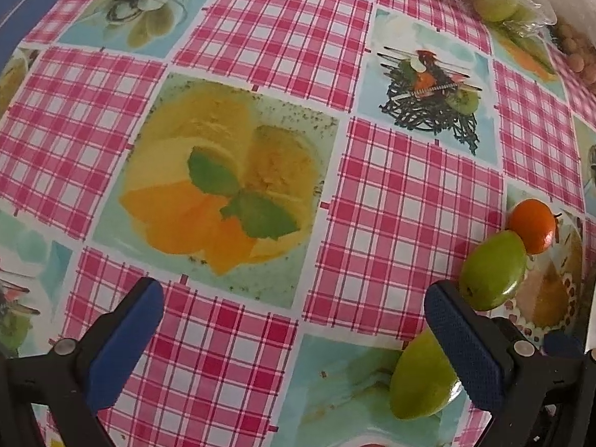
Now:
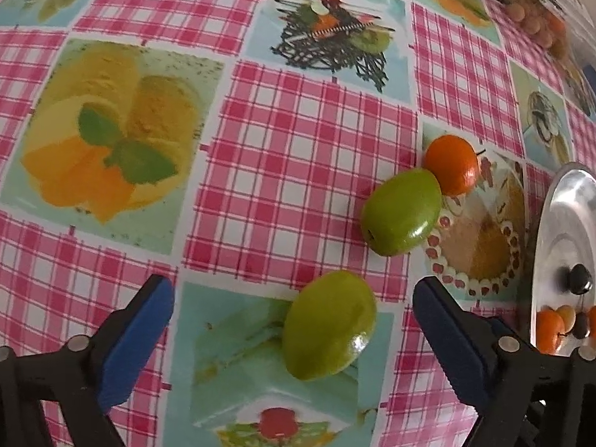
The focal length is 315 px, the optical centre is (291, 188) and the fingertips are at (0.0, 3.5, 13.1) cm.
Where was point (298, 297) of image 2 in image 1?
[405, 348]
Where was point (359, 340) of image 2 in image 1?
[456, 387]
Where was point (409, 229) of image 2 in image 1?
[503, 287]
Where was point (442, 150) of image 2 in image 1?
[528, 215]
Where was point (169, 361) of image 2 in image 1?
[280, 406]
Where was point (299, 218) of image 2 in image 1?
[407, 275]
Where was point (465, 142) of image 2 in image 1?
[545, 206]
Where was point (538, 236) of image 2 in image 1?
[595, 290]
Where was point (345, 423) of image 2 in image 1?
out of view
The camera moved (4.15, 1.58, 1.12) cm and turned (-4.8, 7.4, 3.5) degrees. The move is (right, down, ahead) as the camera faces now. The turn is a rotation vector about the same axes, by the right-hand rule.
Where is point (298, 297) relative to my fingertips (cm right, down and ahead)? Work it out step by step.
In image 1: (405, 348)
Lens distortion: too large to triangulate
Estimated depth ≈ 12.8 cm
Right of the camera ≈ 0.3 cm
Down from the camera ≈ 4.7 cm
Offset = (right, down, depth) - fingertips = (0.3, 4.7, 12.8) - (0.0, 3.5, 13.1) = (0.3, 1.2, -0.3) cm
Would the fingertips close on that exact spot? maybe
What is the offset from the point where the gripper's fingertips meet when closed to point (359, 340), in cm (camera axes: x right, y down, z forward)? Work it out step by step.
In image 1: (456, 387)
Lens distortion: too large to triangulate
Estimated depth ≈ 11.9 cm
Right of the camera ≈ 2.8 cm
Down from the camera ≈ 6.4 cm
Offset = (right, down, depth) - fingertips = (2.8, 6.4, 11.9) - (0.0, 3.5, 13.1) = (2.8, 2.9, -1.2) cm
Would the fingertips close on that exact spot? no
